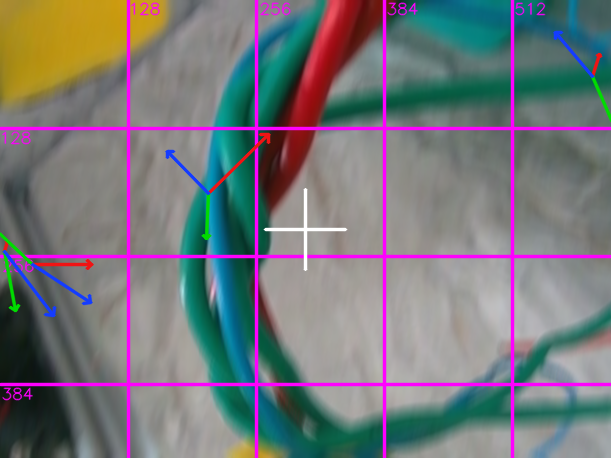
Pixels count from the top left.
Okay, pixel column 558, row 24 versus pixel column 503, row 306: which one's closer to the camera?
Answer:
pixel column 503, row 306
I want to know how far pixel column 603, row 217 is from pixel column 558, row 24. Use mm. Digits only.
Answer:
154
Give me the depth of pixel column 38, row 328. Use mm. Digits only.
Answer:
453
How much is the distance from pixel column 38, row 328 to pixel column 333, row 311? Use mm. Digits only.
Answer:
279
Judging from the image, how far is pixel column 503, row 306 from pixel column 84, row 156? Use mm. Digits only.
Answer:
468
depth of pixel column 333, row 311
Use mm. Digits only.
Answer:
322
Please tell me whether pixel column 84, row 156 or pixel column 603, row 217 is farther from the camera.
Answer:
pixel column 84, row 156
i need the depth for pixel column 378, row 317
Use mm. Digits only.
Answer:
305
